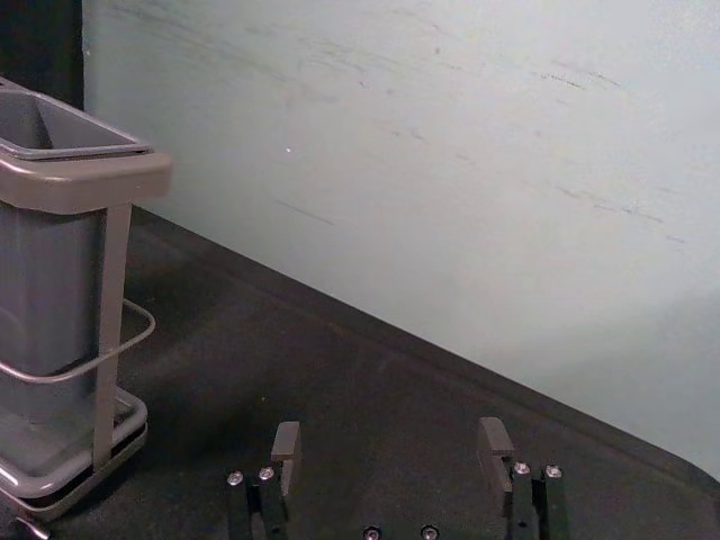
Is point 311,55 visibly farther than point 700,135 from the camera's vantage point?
Yes

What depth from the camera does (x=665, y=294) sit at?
2.036ft

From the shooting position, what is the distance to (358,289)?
0.780m

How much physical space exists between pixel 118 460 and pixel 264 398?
0.098 meters

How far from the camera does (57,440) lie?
0.205m

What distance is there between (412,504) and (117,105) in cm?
83.4

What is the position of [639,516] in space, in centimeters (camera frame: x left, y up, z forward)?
(-19.9, -17.5, 31.2)

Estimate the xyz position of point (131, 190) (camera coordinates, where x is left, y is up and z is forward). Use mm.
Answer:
(80, 28, 154)

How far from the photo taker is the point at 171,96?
0.755 meters

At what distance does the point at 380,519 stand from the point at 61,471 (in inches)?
6.59

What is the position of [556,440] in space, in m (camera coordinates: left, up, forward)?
(-0.157, -0.136, 0.352)

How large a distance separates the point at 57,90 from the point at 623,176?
905 mm

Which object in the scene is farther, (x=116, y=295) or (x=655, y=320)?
(x=655, y=320)

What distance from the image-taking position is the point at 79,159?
0.481ft

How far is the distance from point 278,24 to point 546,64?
1.274 ft

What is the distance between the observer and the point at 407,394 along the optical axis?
0.348m

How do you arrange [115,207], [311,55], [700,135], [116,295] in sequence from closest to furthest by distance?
[115,207] < [116,295] < [700,135] < [311,55]

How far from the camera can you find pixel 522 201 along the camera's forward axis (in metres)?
0.641

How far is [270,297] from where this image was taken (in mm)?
408

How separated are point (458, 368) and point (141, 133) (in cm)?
71.6

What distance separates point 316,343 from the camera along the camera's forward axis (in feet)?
1.219

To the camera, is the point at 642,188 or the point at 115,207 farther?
the point at 642,188

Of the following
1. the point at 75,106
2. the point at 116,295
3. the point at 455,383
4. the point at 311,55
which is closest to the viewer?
the point at 116,295
